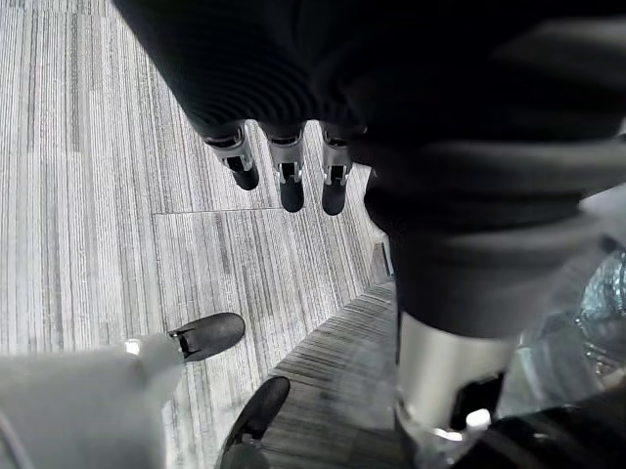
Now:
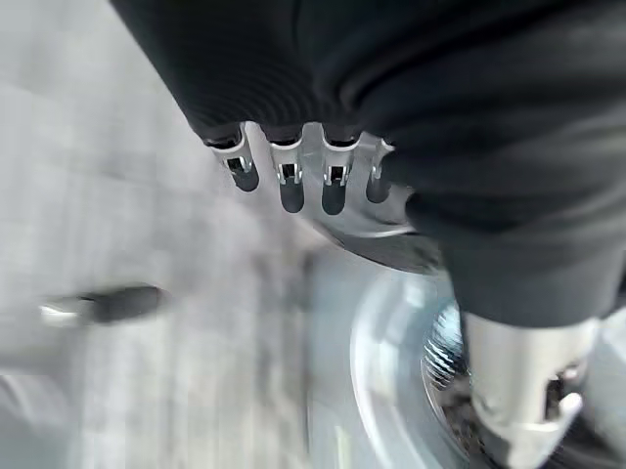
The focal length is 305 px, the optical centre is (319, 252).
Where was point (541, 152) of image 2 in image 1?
on the gripper
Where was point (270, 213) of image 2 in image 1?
[349, 249]
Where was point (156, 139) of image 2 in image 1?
[232, 198]
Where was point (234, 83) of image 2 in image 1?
on the gripper
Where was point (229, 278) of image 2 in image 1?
[317, 325]
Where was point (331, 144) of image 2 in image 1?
on the gripper
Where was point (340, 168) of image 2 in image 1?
on the gripper
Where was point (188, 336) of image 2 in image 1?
hidden
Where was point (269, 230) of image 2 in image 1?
[351, 267]
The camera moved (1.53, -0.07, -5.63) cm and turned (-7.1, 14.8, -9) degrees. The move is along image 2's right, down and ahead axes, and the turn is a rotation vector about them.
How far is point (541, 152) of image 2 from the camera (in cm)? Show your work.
Same point in image 1: it moves with the camera, so can't triangulate
Estimated depth ≈ 4.4 cm
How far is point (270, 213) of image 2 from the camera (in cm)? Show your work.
Same point in image 1: (349, 249)
Lens distortion: small
With the camera's turn undone = (349, 249) rotated by (7.1, -14.8, 9) degrees = (273, 209)
Shift in y = 209 − 213 = -4 px, too small to triangulate
Estimated depth ≈ 68.2 cm
